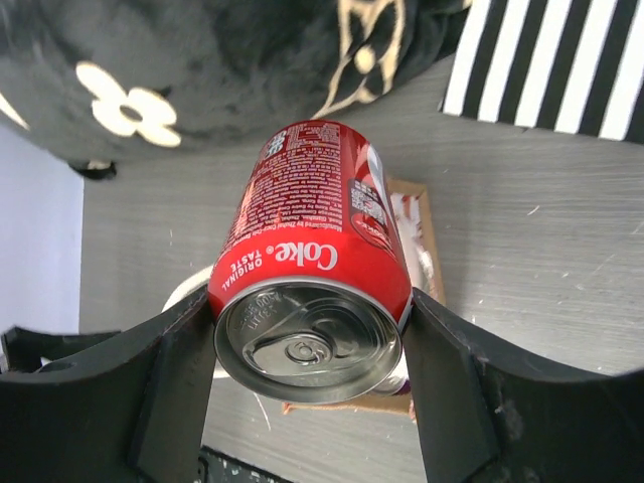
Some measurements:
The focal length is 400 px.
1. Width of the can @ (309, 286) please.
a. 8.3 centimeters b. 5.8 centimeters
b
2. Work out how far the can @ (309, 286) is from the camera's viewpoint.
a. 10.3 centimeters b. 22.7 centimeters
a
